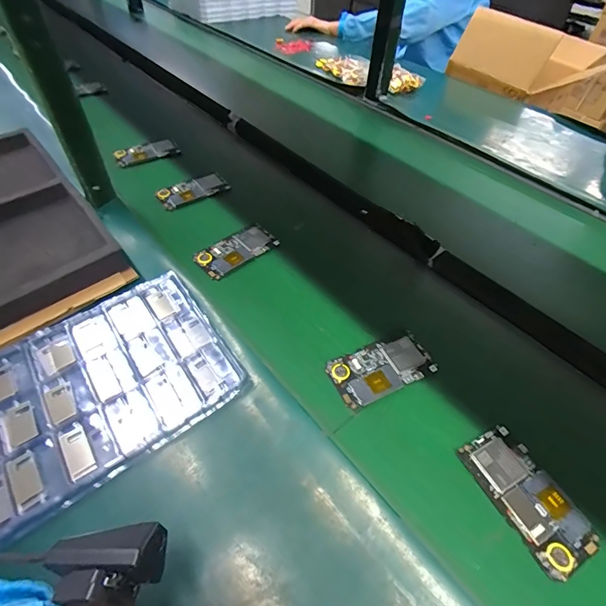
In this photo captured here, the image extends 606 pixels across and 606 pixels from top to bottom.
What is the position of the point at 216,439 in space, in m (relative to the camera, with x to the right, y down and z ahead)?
(-0.090, 0.143, 0.389)

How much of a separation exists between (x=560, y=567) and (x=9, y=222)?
32.83 inches

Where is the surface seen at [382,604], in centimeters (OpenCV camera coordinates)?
(6.5, 24.8, 30.6)

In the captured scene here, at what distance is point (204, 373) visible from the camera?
42.6cm

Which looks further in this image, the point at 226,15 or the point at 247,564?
the point at 226,15

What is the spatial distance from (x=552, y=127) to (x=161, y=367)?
103.0 cm

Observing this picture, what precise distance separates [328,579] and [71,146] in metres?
0.656

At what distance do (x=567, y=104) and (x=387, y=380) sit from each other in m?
2.427

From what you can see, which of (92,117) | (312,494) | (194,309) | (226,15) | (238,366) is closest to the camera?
(312,494)

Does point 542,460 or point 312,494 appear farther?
point 542,460

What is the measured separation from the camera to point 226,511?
0.346m

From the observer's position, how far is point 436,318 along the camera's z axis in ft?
2.037

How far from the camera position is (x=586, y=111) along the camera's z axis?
210.4cm

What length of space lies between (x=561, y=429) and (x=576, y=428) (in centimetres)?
2.0

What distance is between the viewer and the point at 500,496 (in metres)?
0.361

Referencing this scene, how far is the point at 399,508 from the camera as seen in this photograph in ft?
1.132

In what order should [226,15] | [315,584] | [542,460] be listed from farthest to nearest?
[226,15]
[542,460]
[315,584]

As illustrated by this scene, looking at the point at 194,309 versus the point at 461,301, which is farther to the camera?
the point at 461,301

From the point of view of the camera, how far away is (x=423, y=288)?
2.022 ft

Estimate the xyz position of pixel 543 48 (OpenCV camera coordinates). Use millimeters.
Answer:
(680, -718, 1049)

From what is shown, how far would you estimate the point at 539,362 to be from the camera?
569mm

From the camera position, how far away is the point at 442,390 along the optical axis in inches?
25.03

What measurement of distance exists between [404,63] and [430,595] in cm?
126.2
